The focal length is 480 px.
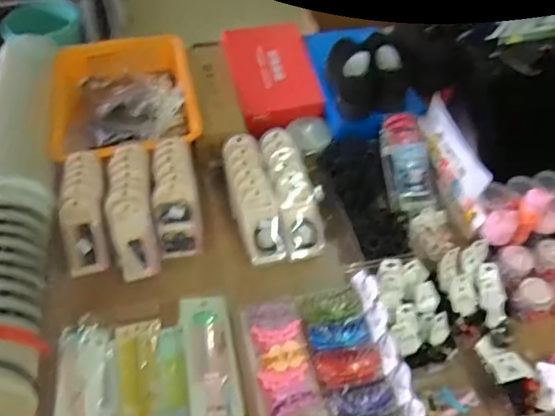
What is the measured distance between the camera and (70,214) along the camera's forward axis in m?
0.886

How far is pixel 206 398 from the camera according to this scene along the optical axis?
0.699 meters

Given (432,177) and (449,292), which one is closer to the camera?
(449,292)

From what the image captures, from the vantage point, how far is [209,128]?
104.2 centimetres

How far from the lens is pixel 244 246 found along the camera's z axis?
3.046 ft

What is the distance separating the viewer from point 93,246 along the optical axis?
90.4 centimetres

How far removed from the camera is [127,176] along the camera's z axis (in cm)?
91.0

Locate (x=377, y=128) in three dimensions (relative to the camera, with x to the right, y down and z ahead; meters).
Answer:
(0.220, -0.175, 1.057)

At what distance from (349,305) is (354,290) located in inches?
1.13

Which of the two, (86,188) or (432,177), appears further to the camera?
(432,177)

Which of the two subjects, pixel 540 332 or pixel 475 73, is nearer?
pixel 540 332

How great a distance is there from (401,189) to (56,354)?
2.394ft

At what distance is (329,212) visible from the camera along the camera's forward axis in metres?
0.980

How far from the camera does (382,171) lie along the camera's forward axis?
1.038m

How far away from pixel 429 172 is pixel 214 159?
0.467 m

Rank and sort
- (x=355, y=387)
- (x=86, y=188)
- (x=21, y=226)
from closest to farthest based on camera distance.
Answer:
1. (x=355, y=387)
2. (x=21, y=226)
3. (x=86, y=188)

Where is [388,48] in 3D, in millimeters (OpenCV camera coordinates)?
(242, -349, 1045)

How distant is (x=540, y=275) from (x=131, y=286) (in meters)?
0.756

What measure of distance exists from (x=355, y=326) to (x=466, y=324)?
0.670ft

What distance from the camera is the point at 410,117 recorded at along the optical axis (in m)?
1.053

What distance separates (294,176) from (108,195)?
1.172ft

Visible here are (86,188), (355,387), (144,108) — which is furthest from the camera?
(144,108)

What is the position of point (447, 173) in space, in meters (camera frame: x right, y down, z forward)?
(0.353, -0.071, 0.992)
